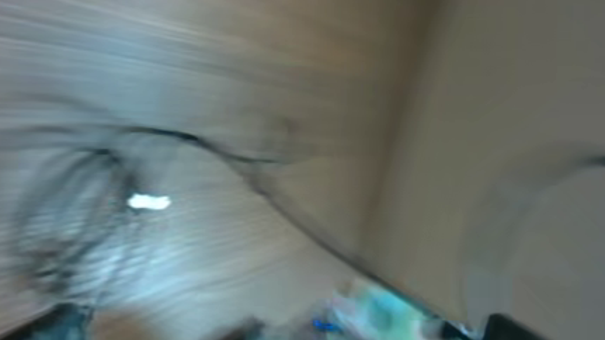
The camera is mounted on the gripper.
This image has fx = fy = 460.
The z-distance from the camera to the spot at pixel [452, 301] is 35 in.
The spot at pixel [543, 193] appears at a camera distance of 30 in.
The 3D distance between the spot at pixel [484, 107] and the spot at pixel [215, 86] comes to 22 in.
In camera coordinates, the spot at pixel [148, 108] has a depth of 13 in.
